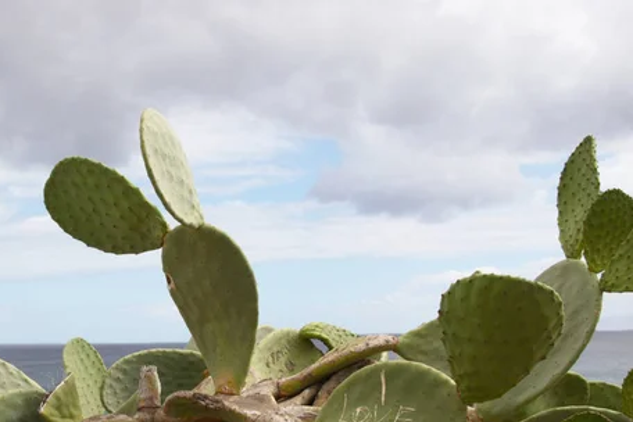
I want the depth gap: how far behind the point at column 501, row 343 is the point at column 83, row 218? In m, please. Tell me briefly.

Something like 0.50m.

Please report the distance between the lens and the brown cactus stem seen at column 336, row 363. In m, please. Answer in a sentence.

It's 2.61m away.

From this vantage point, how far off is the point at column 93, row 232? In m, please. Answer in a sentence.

I'd estimate 2.71m.

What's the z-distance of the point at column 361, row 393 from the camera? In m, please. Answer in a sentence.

It's roughly 2.33m from the lens.

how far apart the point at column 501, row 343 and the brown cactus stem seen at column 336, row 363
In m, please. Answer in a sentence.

I'd say 0.48m.

